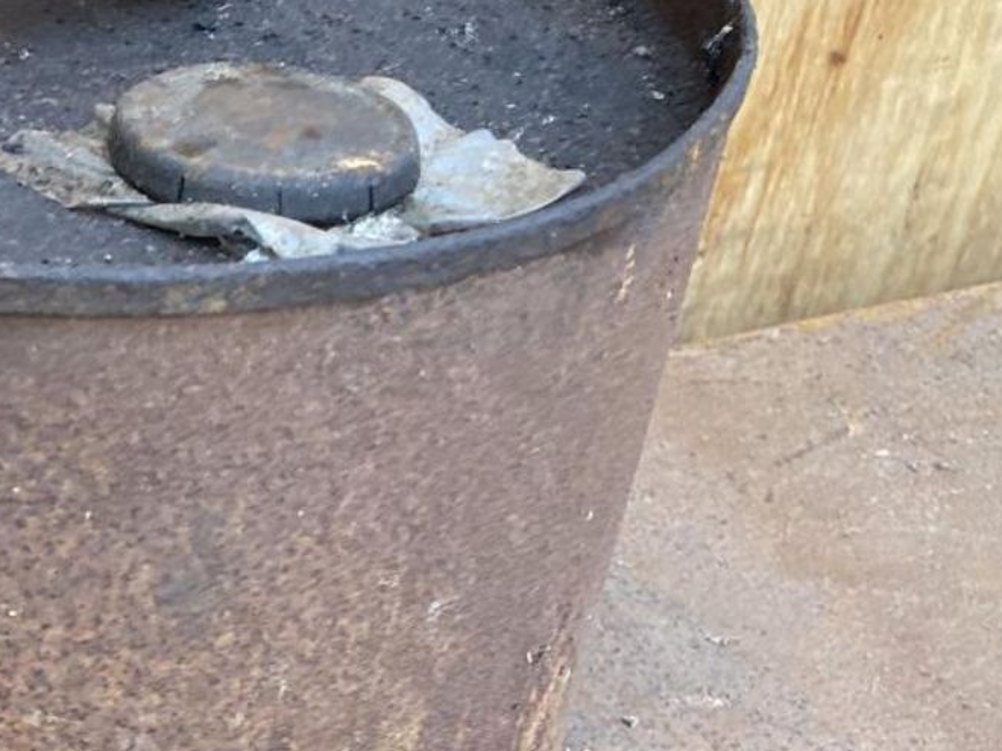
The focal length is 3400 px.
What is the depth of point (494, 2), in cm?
88.7
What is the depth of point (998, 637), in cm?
118.2
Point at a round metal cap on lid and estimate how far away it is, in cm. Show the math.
Location: (263, 141)
Opposite edges: (111, 123), (418, 158)
Size in pixels = sqrt((418 - 111)**2 + (158 - 123)**2) = 309 px
Physical size ~ 7.0 cm
Distance = focal length * physical size / size in pixels = 3400 * 7.0 / 309 = 77.0 cm
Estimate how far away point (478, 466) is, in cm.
76.9
